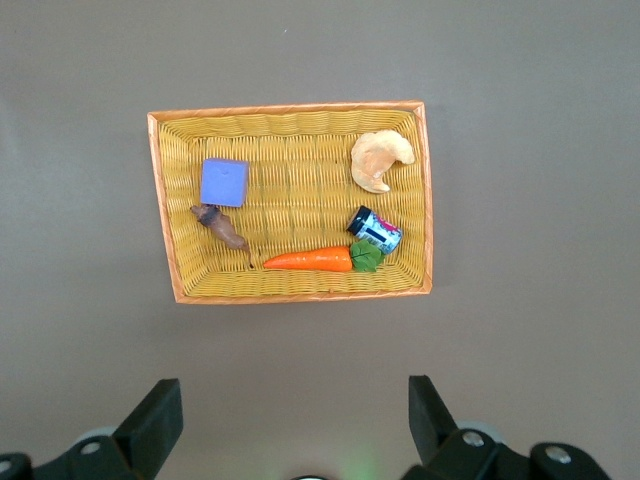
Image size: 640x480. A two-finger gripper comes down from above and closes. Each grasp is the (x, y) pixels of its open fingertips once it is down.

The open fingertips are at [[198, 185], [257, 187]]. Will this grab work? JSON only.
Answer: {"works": true}

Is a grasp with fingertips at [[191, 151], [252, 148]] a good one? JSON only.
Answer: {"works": false, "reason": "slips"}

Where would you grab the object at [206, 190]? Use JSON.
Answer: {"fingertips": [[195, 198], [249, 205]]}

